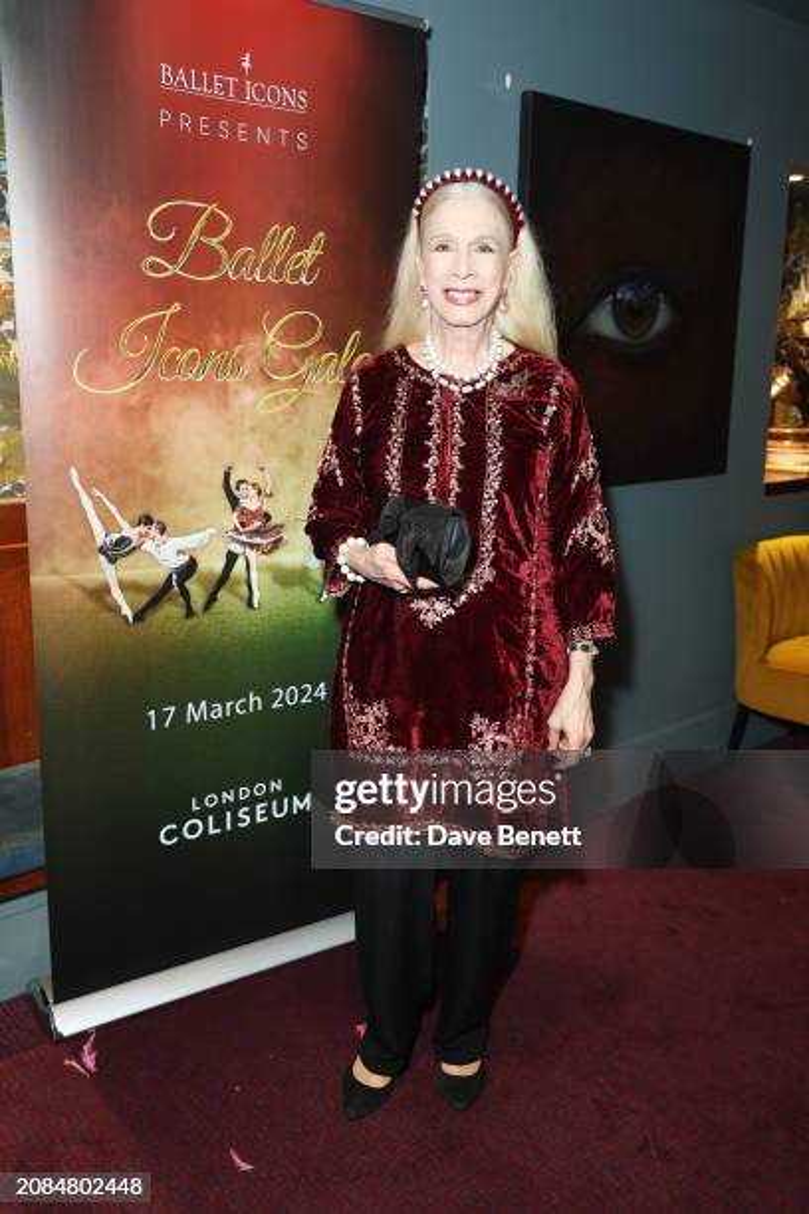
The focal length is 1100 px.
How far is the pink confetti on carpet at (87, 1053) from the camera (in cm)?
224.6
